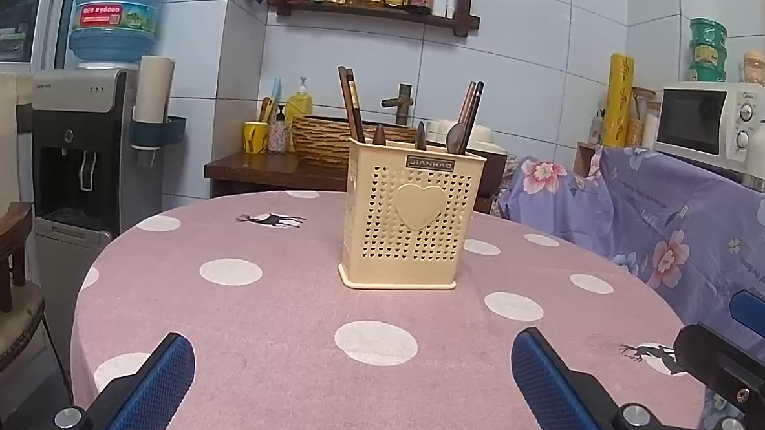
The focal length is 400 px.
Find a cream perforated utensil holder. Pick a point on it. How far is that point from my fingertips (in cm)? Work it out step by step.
Where the fingertips would meet: pixel (352, 323), depth ~ 13.1 cm
Cream perforated utensil holder: pixel (409, 218), depth ~ 40.9 cm
Forward = object depth - fingertip depth = 40.9 - 13.1 = 27.8 cm
Right of the fingertips ~ 5.9 cm
Down from the fingertips ~ -3.7 cm
Distance = sqrt(forward**2 + right**2 + down**2) = sqrt(27.8**2 + 5.9**2 + (-3.7)**2) = 28.7 cm
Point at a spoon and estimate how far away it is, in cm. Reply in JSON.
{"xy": [458, 136], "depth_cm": 45.4}
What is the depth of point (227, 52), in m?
1.057
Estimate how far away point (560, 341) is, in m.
0.346
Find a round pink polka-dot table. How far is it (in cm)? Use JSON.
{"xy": [286, 368], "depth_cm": 27.8}
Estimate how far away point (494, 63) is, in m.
1.347
